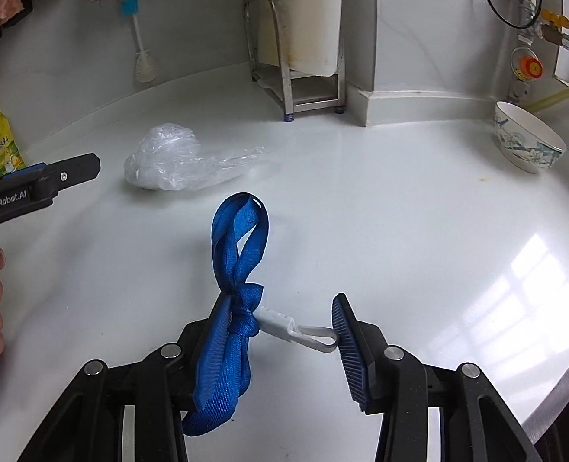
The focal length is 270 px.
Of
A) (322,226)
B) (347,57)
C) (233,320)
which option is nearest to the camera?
(233,320)

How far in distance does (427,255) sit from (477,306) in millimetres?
53

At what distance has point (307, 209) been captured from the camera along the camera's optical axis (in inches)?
8.15

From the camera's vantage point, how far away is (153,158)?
0.208 meters

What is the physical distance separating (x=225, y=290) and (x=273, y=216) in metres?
0.097

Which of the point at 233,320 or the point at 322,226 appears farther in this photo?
the point at 322,226

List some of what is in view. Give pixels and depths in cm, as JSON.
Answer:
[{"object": "blue strap", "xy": [233, 292], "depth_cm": 11.3}]

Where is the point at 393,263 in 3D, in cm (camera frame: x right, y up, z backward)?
(7.4, -2.1, -16.9)

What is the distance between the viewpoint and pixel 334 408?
113 millimetres

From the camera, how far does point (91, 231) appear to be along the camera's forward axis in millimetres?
214

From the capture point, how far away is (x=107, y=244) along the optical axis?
200mm

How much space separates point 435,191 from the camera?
21.3 cm

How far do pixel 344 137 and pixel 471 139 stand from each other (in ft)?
0.607

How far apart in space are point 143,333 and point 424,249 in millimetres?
203

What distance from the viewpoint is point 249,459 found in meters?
0.096

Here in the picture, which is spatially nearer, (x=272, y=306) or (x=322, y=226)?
(x=272, y=306)

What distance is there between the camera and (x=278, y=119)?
318 millimetres

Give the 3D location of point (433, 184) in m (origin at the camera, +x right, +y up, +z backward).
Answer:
(0.139, 0.044, -0.219)
